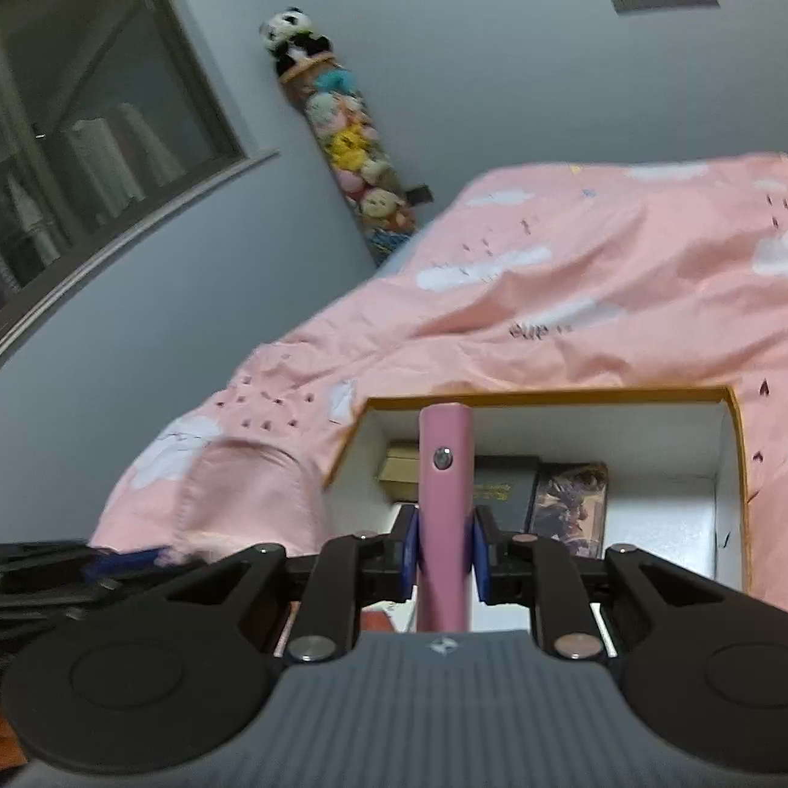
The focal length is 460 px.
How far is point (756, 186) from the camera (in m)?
0.519
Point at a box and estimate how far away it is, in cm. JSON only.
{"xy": [736, 436], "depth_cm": 24.1}
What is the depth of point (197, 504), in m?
0.173
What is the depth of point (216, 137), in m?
1.458
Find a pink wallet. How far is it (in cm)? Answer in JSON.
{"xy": [445, 485], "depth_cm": 12.6}
